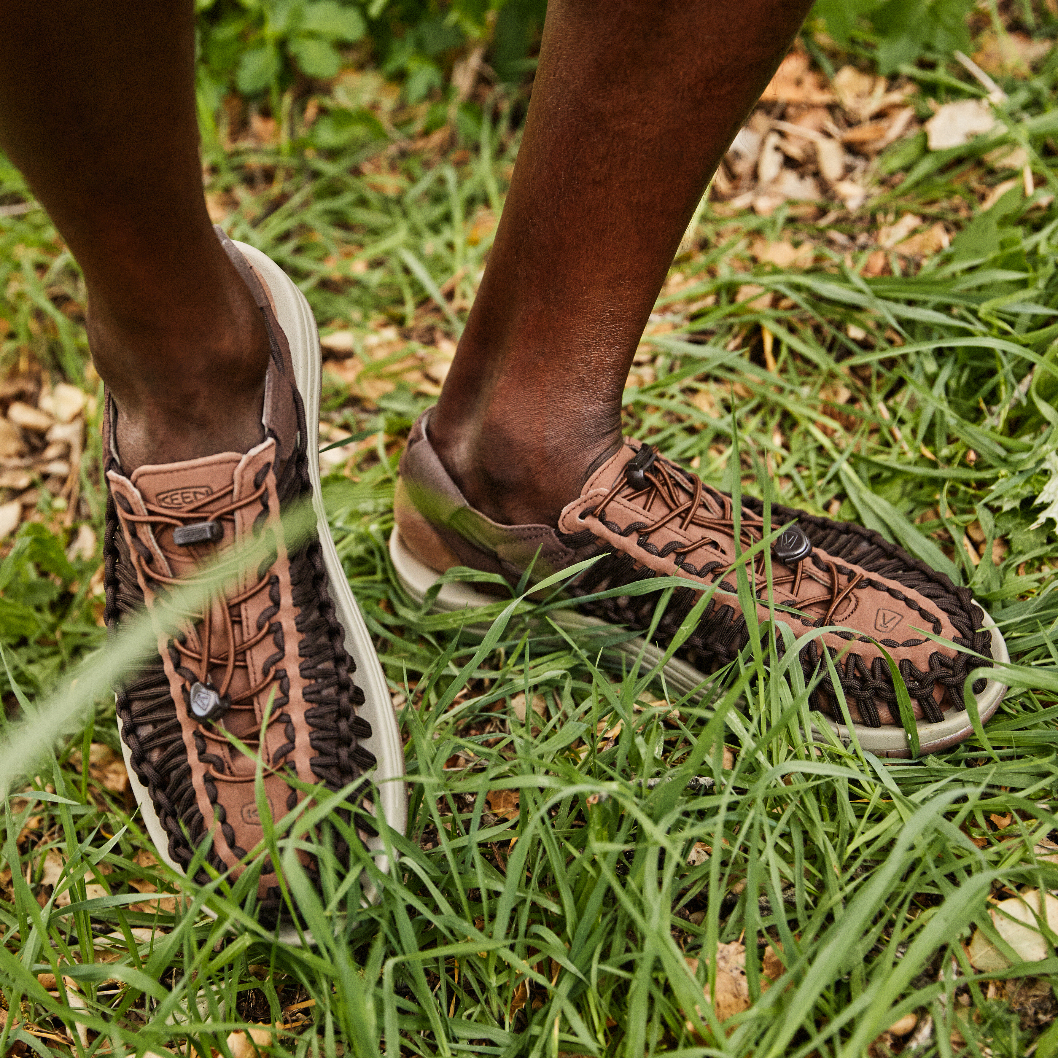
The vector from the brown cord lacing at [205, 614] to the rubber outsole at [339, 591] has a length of 6 centimeters.
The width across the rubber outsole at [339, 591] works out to 11 centimeters.
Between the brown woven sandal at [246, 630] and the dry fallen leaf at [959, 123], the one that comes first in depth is the brown woven sandal.
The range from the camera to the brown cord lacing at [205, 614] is 39 centimeters.
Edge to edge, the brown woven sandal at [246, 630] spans 9 centimeters.
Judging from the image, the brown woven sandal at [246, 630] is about 25 centimeters long.
